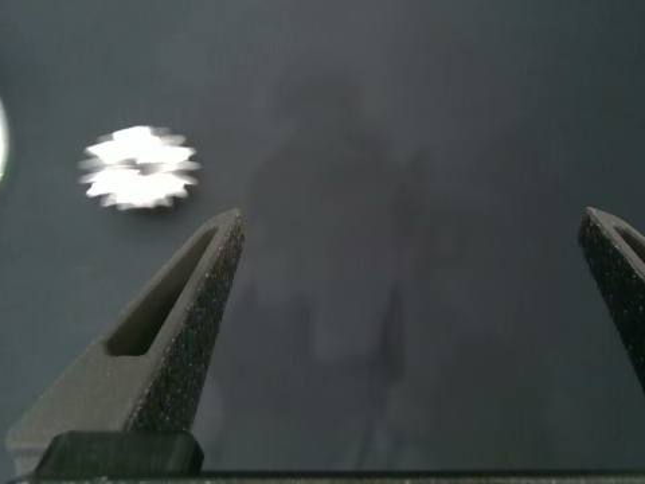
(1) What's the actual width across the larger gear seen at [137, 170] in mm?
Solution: 68mm wide.
